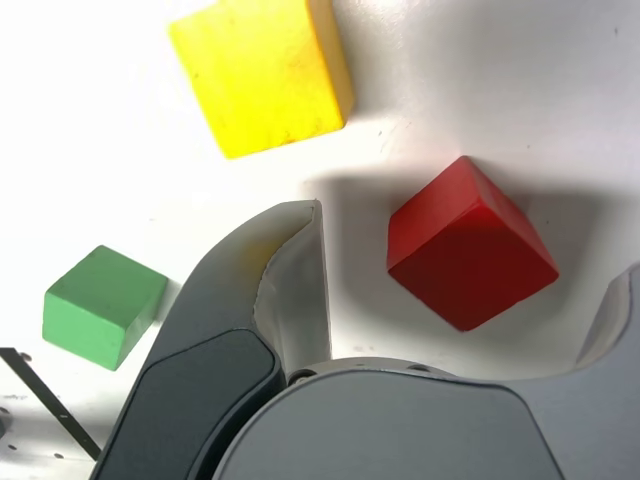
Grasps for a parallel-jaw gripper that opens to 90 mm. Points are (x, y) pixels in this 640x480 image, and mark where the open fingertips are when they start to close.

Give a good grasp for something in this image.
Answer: [[64, 269], [171, 321]]

